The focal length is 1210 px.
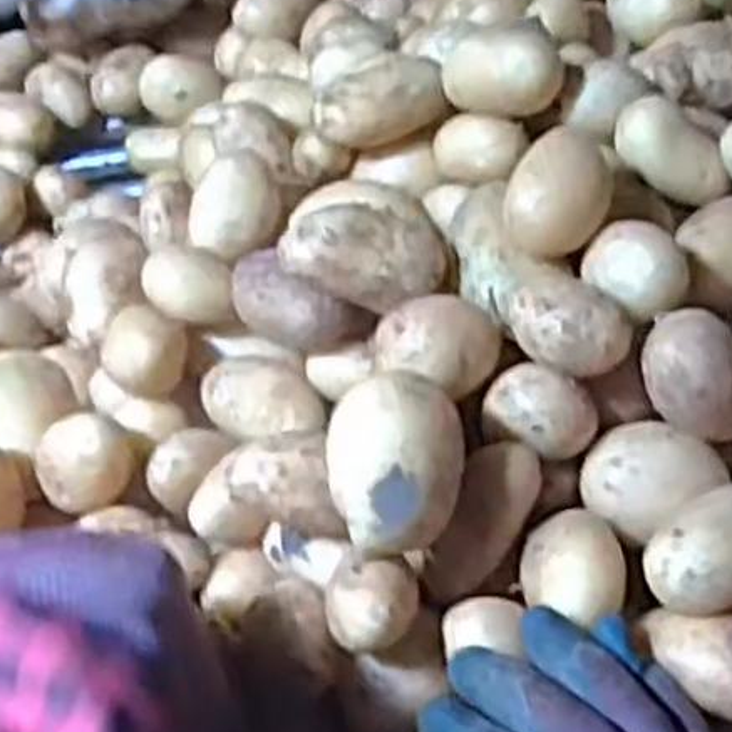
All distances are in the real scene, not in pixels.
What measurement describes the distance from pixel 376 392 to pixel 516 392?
6.4 cm

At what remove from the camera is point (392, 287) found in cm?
48.3

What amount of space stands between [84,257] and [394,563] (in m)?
0.227

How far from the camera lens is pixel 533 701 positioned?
0.393 meters

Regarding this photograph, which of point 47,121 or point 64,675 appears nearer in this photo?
point 64,675

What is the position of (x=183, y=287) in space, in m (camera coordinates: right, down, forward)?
(-0.078, -0.034, 0.537)

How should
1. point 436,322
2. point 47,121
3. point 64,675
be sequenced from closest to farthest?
point 64,675
point 436,322
point 47,121

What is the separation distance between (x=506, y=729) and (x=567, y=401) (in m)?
0.131

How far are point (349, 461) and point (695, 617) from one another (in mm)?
135

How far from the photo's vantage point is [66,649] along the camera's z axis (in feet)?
0.973

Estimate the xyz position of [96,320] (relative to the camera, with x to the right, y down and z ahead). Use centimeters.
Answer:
(-11.9, -2.0, 55.8)

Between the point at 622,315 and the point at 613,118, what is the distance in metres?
0.112

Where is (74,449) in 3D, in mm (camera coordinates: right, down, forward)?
(-118, 35, 510)

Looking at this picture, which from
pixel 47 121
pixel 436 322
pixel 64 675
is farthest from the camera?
pixel 47 121

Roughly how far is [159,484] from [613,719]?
0.696 feet

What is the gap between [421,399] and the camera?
43.1cm

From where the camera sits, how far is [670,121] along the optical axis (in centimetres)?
49.8

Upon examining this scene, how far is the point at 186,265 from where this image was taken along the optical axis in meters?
0.536

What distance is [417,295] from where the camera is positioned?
0.480 metres

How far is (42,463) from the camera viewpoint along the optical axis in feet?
1.699

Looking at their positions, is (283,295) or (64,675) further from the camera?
(283,295)

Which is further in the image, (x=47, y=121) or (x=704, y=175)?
(x=47, y=121)

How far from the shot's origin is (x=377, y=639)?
0.414m
